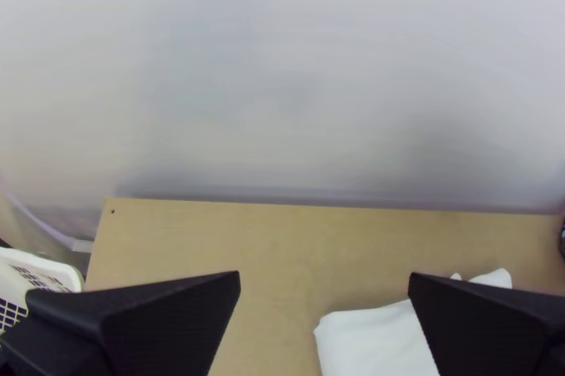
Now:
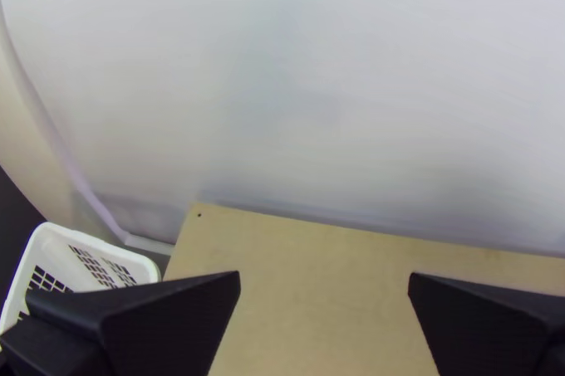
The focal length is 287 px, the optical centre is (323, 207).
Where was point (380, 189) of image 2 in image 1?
[303, 155]
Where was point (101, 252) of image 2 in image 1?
[34, 267]
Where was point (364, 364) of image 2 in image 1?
[302, 366]
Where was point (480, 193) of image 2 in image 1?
[429, 148]
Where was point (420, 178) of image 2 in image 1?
[349, 136]
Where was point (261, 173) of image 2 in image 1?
[168, 155]
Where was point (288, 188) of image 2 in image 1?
[201, 167]
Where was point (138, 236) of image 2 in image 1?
[82, 239]
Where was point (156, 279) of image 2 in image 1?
[80, 287]
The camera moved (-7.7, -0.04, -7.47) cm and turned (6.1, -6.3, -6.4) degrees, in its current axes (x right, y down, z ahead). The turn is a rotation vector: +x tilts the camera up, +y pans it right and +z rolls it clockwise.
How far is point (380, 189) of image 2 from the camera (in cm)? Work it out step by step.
In image 1: (303, 155)
Lens distortion: small
Corrected for the turn = (303, 155) rotated by (-6.1, 6.3, 6.4) degrees = (339, 186)
Parallax in x = 339 − 380 = -41 px
Pixels from centre = 339 − 323 = 16 px
Depth = (focal length × move right − pixels from centre × move ahead) ÷ parallax = (287 × (-7.7) − 16 × (-7.47)) ÷ (-41) = (-2209.9 − (-119.52)) ÷ (-41) = -2090.38 ÷ (-41) = 51.0 cm
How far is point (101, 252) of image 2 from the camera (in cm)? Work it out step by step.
In image 1: (34, 267)
Lens distortion: too large to triangulate
Depth by eye ≈ 44.2 cm
